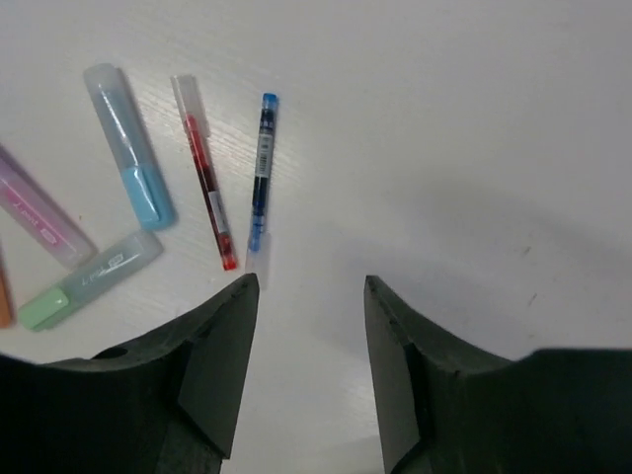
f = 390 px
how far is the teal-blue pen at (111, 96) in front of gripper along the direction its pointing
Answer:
The teal-blue pen at (111, 96) is 165 mm ahead.
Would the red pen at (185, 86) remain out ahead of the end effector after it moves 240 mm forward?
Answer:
Nope
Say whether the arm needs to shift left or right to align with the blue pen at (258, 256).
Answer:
left
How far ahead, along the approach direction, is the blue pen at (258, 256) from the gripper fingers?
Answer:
92 mm along the approach axis.
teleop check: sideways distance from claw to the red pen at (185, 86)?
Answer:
Estimate: 95 mm to the left.
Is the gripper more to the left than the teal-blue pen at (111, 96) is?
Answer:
Nope
